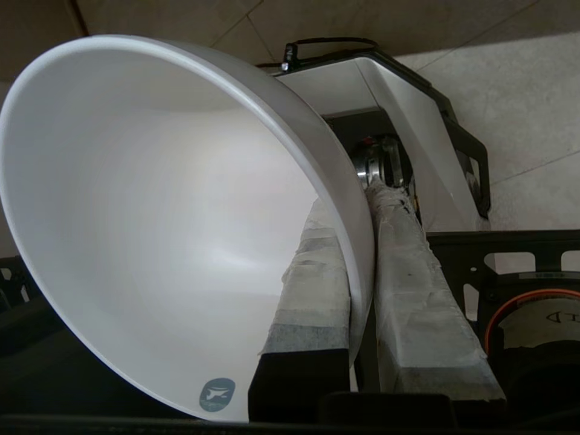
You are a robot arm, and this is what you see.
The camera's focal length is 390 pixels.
Operator: At what distance from the camera does the surface at (472,80) appear?
1: 42.4 centimetres
2: 173.0 centimetres
3: 85.6 centimetres
Robot: 3
Operator: Where along the depth axis is the surface at (195,37), counting from the camera?
1: 107.8 centimetres
2: 202.1 centimetres
Robot: 1
Operator: Compute the norm of the vector from the surface at (576,136) to the surface at (472,80).
1: 26.9 centimetres
2: 49.7 centimetres
Robot: 1
Operator: I want the one farther from the camera, the surface at (35,40) or the surface at (487,94).
1: the surface at (487,94)
2: the surface at (35,40)
Robot: 2
Operator: The surface at (409,62) is how far from the camera?
1: 134.0 centimetres
2: 89.3 centimetres
Robot: 2
